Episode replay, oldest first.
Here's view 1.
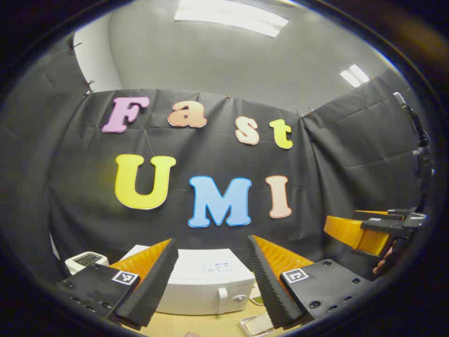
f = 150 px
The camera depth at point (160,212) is 66.7 centimetres.
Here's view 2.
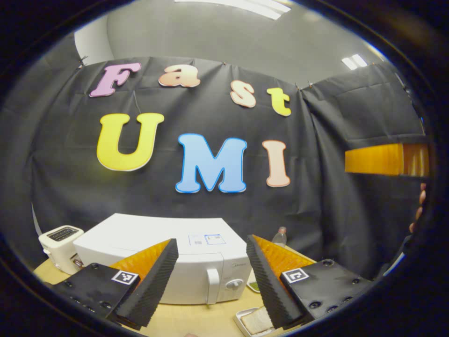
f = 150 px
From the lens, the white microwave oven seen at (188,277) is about 23.3 centimetres away.
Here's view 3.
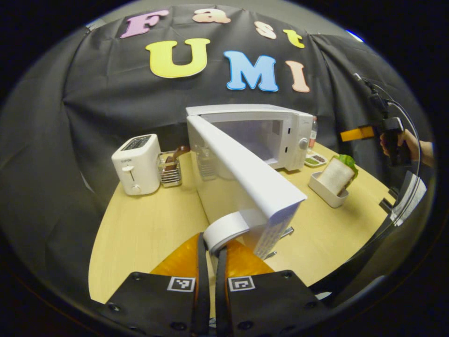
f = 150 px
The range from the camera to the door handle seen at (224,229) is 11.5 centimetres.
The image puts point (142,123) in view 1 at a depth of 77.5 centimetres.
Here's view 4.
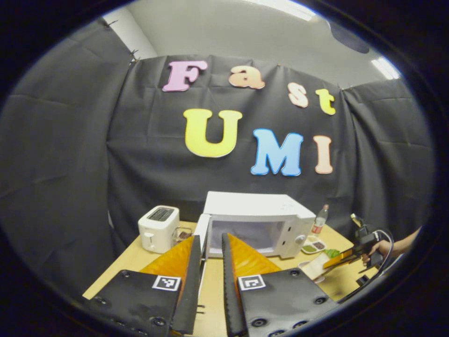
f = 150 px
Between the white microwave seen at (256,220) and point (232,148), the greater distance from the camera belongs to point (232,148).
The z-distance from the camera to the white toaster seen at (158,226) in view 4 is 48.7 centimetres.
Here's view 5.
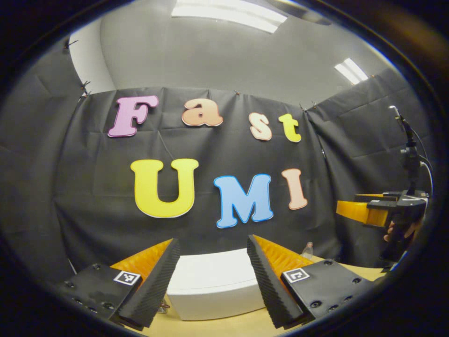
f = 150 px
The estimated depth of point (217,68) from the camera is 163.0 centimetres.
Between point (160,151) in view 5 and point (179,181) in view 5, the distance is 20.9 centimetres.
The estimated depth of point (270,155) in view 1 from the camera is 98.3 centimetres.
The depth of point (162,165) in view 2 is 63.5 centimetres.
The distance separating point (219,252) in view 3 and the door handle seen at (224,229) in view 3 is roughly 2.3 centimetres.
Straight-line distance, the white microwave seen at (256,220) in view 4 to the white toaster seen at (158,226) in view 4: 36.5 centimetres.
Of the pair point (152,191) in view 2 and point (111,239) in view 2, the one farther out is point (152,191) in view 2.
